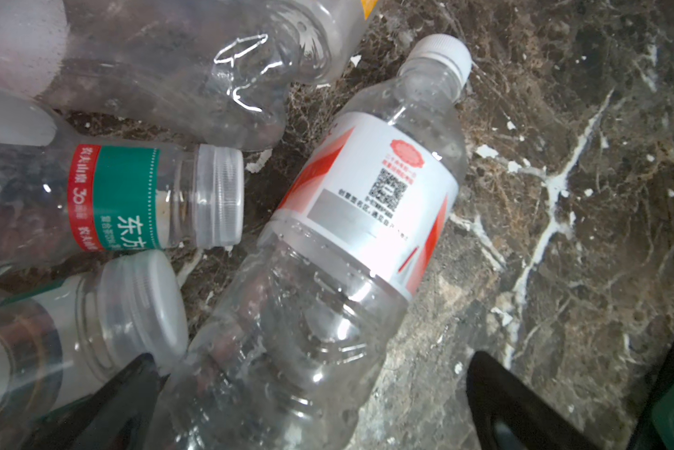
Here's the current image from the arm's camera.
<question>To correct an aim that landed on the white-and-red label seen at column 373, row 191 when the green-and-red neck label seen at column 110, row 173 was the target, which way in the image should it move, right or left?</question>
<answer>left</answer>
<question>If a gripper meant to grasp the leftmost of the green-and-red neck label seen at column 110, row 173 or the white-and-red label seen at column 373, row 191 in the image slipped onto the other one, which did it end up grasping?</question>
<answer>the white-and-red label</answer>
